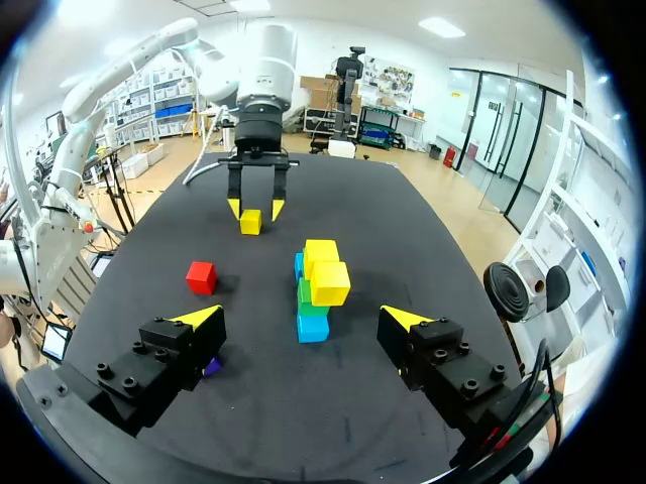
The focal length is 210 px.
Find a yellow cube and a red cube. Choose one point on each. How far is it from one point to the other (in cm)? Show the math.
Yellow cube: pixel (330, 277), depth ≈ 18.1 cm
Red cube: pixel (200, 277), depth ≈ 23.3 cm
Gap in the image plane ≈ 15.2 cm
Depth gap = 23.3 − 18.1 = 5.2 cm
Distance = √(gap in the image plane² + depth gap²) = √(15.2² + 5.2²) = 16.1 cm
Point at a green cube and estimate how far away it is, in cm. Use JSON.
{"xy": [306, 310], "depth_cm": 20.4}
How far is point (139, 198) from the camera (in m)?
1.752
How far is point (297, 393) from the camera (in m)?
0.169
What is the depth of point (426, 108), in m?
3.617
